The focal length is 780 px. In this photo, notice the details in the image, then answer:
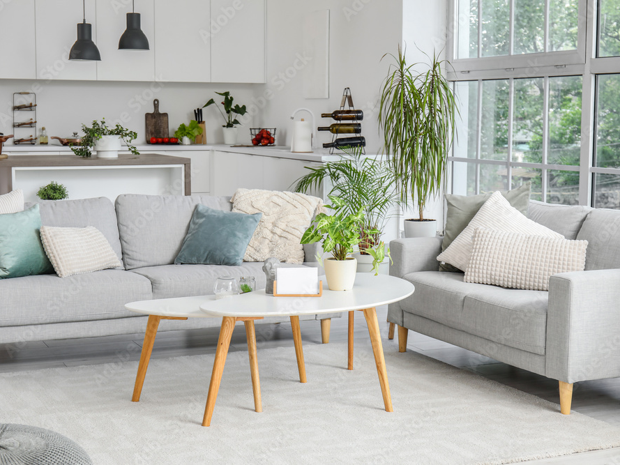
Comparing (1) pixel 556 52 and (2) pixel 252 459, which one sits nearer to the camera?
(2) pixel 252 459

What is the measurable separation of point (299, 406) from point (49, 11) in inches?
223

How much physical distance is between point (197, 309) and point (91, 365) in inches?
36.5

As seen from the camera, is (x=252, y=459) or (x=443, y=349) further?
(x=443, y=349)

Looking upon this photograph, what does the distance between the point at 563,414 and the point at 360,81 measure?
4.02 m

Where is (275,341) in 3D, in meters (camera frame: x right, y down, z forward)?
(-0.18, 0.58, 4.13)

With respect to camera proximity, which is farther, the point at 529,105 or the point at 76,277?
the point at 529,105

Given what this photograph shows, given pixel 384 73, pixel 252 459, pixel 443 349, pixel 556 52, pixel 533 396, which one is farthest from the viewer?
pixel 384 73

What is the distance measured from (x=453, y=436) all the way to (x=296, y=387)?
79cm

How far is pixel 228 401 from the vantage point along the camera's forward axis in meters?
3.12

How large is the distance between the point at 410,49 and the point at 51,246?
10.9 feet

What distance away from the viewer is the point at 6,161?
17.6 feet

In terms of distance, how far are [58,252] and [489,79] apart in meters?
3.29

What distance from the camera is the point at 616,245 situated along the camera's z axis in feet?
11.2

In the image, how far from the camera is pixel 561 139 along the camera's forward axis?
193 inches

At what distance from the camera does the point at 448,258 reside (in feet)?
12.7

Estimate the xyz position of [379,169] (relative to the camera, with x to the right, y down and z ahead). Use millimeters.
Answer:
(514, -473, 5800)

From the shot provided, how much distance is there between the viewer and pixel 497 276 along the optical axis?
3.53 m

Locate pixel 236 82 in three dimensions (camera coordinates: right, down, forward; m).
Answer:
(-0.79, -1.59, 8.28)

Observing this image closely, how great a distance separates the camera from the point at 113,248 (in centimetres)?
406

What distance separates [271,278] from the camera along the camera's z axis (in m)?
3.13

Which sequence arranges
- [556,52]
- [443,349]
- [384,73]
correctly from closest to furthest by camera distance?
[443,349]
[556,52]
[384,73]

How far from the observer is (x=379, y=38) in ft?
20.3
